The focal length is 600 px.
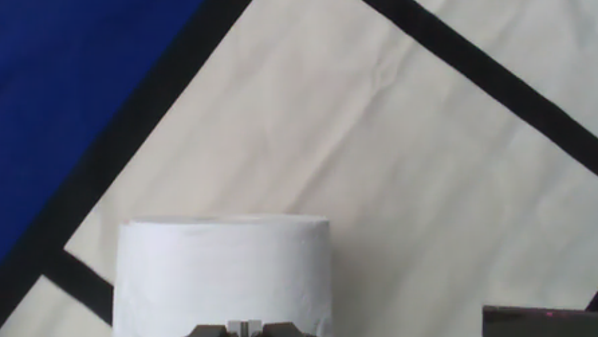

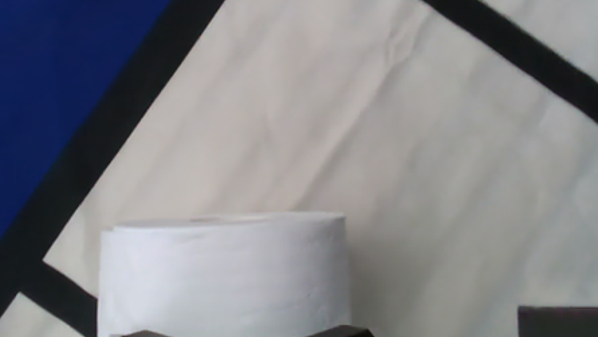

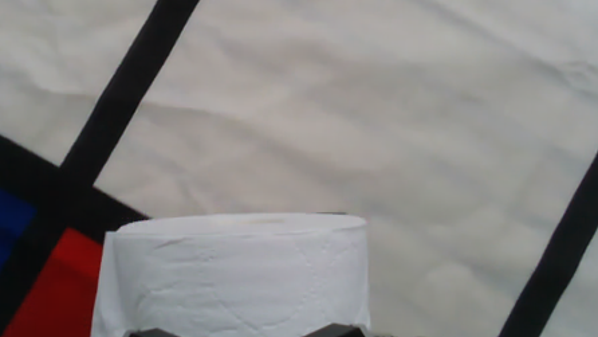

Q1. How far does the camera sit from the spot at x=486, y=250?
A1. ~35.8 centimetres

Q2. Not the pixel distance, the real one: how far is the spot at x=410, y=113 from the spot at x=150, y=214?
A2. ~16.1 centimetres

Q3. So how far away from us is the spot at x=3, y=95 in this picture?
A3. ~33.7 centimetres

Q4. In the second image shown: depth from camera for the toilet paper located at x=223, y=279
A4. ~23.6 centimetres

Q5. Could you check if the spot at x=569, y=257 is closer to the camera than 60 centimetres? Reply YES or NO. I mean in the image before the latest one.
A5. YES

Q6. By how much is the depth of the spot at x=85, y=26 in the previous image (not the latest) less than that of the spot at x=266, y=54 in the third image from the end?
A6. 5.7 centimetres

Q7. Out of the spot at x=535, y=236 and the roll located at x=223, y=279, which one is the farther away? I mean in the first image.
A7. the spot at x=535, y=236

